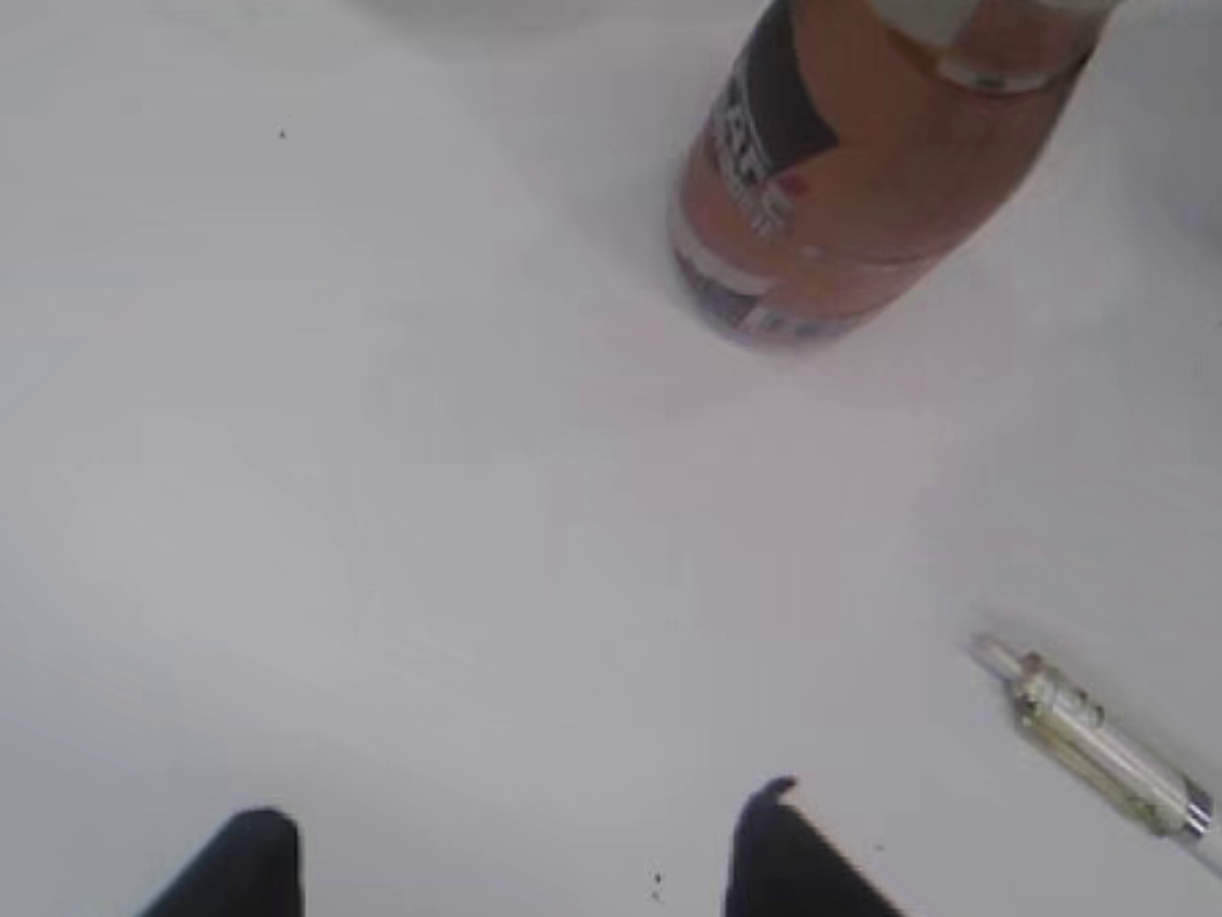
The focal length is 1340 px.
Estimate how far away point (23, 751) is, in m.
0.283
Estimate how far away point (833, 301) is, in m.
0.278
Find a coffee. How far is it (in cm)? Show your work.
Pixel: (871, 132)
Endpoints: (771, 6), (1020, 183)
Apparent size = √((1020 - 771)² + (183 - 6)²) = 305 px
True size ≈ 5.4 cm
Depth = focal length · true size / apparent size = 1340 · 5.4 / 305 = 23.7 cm
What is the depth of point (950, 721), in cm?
30.5
